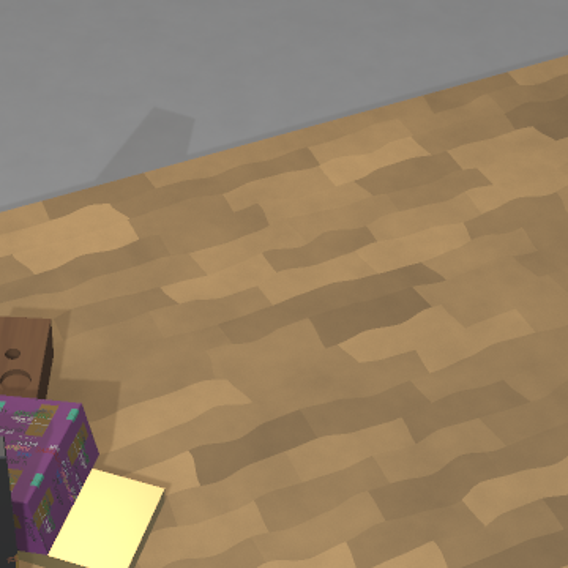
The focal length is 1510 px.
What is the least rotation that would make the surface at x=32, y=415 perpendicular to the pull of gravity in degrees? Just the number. 13
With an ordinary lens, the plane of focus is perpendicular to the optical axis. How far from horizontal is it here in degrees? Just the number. 47
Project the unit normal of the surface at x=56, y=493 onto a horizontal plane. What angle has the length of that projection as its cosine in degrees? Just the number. 13
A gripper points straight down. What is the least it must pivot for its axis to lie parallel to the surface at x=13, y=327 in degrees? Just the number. 90
